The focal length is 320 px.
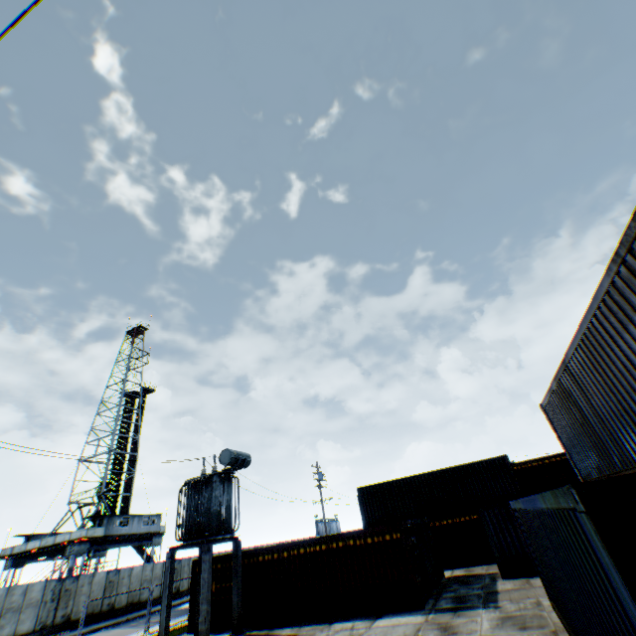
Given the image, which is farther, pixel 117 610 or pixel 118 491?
pixel 118 491

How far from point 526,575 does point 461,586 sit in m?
3.09

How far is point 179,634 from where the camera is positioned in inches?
644

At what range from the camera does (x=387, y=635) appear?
413 inches

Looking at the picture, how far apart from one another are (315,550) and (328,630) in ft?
11.2

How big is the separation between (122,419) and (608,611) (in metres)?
49.9

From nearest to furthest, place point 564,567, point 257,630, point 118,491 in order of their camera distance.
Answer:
point 564,567 < point 257,630 < point 118,491

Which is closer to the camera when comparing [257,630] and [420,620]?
[420,620]

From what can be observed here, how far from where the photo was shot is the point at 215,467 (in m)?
17.0

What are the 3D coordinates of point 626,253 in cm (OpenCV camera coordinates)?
(471, -98, 486)

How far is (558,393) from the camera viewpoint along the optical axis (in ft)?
33.2

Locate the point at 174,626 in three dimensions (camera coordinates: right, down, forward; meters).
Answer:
(-8.06, 17.33, 17.86)

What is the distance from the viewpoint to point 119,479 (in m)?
42.7

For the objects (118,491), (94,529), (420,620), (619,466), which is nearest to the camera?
(619,466)

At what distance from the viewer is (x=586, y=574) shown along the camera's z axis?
11.4 feet

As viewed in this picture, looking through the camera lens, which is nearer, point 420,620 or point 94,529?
point 420,620

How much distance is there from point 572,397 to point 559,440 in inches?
154

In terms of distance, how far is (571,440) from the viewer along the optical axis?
422 inches

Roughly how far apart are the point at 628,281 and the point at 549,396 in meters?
7.61

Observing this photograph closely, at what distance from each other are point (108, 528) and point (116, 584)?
5.93m

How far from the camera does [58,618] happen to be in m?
23.9

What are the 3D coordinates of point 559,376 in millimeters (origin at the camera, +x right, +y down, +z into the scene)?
(7175, 1724, 9430)

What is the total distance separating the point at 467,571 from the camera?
62.0 feet
